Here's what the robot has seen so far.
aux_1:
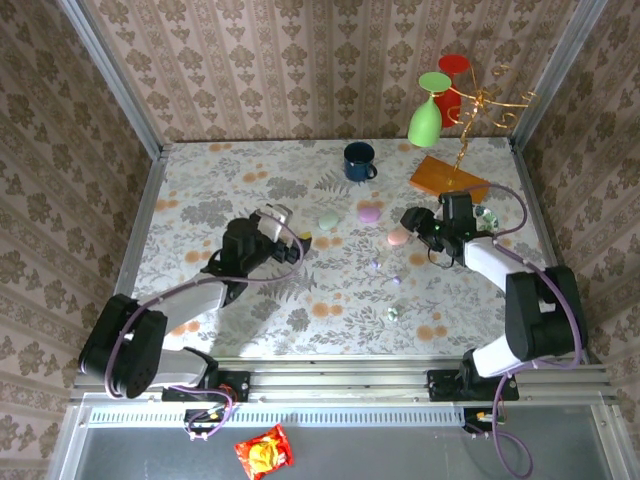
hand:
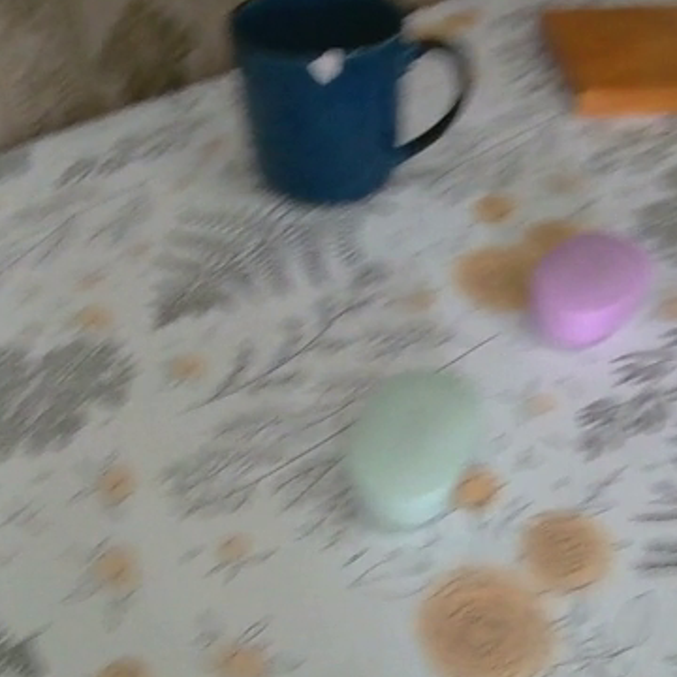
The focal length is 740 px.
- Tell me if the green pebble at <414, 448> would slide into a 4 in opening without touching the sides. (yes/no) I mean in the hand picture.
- yes
